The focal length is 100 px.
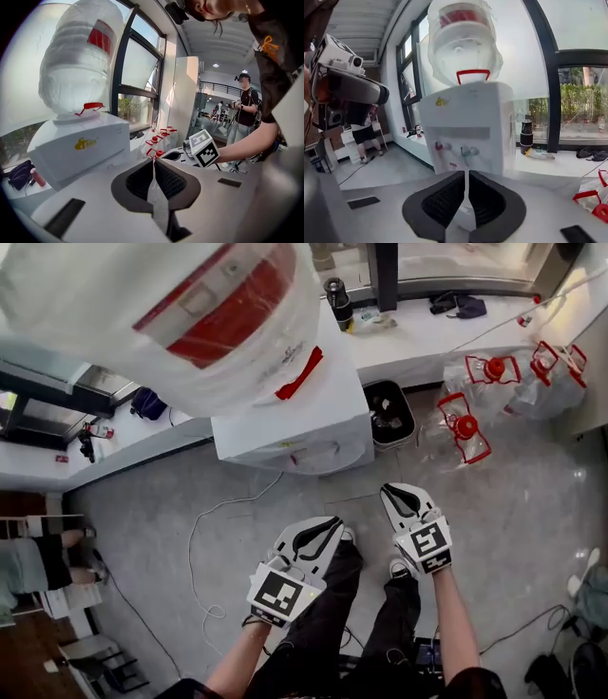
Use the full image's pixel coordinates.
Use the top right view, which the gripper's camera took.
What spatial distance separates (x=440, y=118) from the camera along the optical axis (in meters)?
0.286

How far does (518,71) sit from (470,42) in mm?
586

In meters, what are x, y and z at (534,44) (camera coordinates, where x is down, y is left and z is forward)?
(-0.568, -0.546, 0.460)

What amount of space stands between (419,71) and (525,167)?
1829 millimetres

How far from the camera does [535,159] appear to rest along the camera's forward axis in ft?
1.644

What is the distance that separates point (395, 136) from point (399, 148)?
1.003 ft

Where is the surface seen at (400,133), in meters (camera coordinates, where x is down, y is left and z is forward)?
(0.281, 1.324, 2.175)

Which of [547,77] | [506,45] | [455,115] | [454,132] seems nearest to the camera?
[455,115]

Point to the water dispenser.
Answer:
[467, 121]

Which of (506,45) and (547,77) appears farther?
(506,45)

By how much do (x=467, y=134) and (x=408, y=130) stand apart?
2.370 meters

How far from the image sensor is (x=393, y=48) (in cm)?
193.0

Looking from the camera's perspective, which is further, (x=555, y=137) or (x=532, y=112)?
(x=532, y=112)

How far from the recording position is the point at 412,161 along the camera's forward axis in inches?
61.51

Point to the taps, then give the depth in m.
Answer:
(466, 151), 0.247 m

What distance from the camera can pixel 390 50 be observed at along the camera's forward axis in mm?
1883

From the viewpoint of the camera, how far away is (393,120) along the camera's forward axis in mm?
2118

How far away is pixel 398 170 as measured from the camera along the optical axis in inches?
53.06

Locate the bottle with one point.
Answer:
(463,28)

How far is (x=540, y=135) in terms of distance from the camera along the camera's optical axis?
0.612 m
